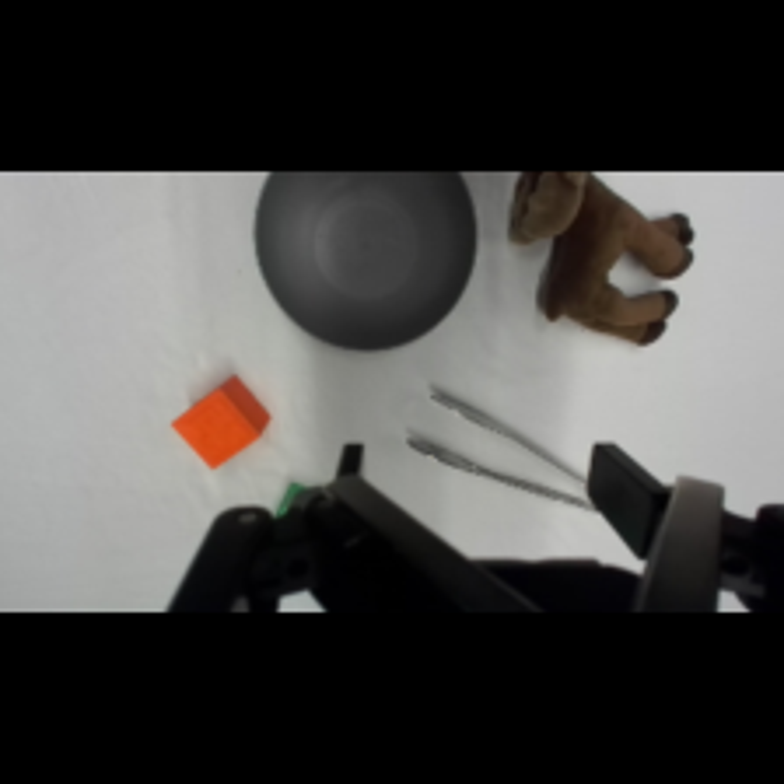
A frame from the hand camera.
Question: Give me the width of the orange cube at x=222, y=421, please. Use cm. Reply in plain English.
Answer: The real width of the orange cube at x=222, y=421 is roughly 6.7 centimetres.

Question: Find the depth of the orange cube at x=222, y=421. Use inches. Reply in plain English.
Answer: The orange cube at x=222, y=421 lies at roughly 14.8 inches from the camera.

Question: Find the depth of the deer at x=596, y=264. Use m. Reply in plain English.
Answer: The camera is separated from the deer at x=596, y=264 by 0.364 metres.

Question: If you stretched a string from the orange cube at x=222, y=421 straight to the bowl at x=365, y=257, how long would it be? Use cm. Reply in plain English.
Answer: The orange cube at x=222, y=421 and the bowl at x=365, y=257 sit about 19.9 centimetres from each other.

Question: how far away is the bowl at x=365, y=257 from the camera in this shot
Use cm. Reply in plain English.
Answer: Seen from the camera, the bowl at x=365, y=257 lies at a depth of 39.3 centimetres.

